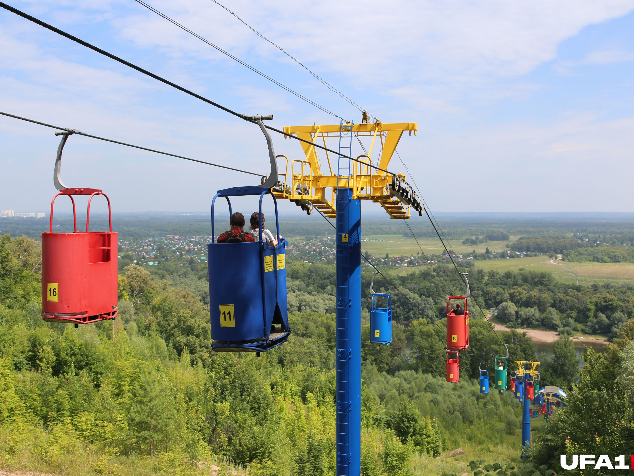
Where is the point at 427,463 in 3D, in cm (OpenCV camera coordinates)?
(701, 1421, 2914)

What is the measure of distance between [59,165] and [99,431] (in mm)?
18989

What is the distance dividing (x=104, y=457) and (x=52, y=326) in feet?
84.9

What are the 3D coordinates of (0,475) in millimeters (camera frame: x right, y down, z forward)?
(-8182, 6134, 12113)

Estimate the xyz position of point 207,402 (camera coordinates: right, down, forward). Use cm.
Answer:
(-734, 1100, 3119)

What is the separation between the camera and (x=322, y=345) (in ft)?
191

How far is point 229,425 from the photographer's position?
27960 mm

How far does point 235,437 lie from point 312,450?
345 inches

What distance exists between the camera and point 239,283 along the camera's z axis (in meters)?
5.65

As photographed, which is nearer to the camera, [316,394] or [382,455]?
[382,455]

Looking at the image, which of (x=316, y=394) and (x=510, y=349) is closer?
(x=316, y=394)

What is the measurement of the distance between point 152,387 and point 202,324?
87.7 feet

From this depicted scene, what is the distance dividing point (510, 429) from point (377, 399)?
13.5 metres

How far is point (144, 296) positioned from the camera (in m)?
59.8

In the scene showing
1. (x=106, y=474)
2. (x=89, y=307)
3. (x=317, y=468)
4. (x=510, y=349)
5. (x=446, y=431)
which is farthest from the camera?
(x=510, y=349)

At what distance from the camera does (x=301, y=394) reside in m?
40.0

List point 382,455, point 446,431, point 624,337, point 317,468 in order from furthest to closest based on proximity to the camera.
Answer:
point 446,431
point 624,337
point 382,455
point 317,468

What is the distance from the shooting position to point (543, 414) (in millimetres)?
40635

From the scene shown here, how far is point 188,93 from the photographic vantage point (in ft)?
16.8

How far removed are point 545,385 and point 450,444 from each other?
1952 centimetres

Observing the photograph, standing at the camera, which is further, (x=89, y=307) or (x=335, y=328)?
(x=335, y=328)

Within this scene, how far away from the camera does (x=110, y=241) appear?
6.15 metres

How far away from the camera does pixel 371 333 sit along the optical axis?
1425cm
